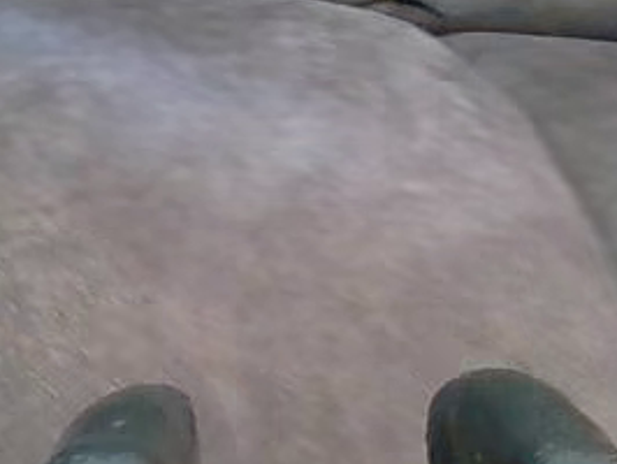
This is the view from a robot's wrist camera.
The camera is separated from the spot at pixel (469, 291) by 14.6 inches.
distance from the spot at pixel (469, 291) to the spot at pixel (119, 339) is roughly 5.6 inches
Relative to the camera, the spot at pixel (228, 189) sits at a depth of 14.6 inches.
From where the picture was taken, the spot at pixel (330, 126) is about 17.2 inches away.
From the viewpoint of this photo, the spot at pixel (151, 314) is 12.5 inches away.
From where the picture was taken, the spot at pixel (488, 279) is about 15.0 inches away.
